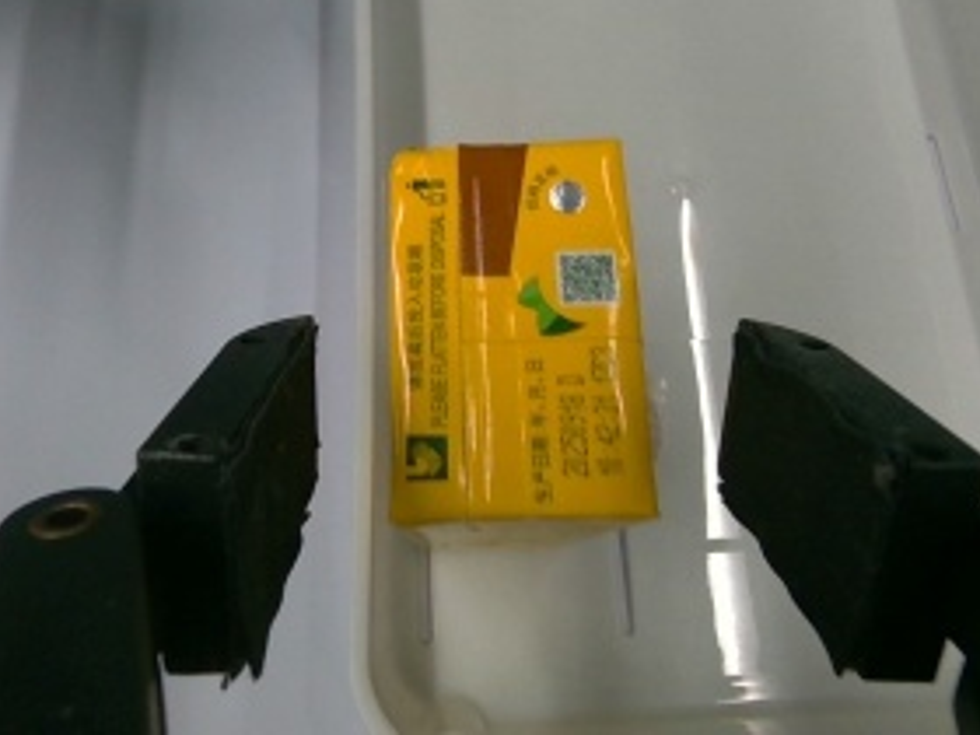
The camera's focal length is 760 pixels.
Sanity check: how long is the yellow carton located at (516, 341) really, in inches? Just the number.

2.4

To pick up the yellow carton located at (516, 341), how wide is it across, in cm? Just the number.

4.0

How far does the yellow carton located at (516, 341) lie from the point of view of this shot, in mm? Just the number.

121

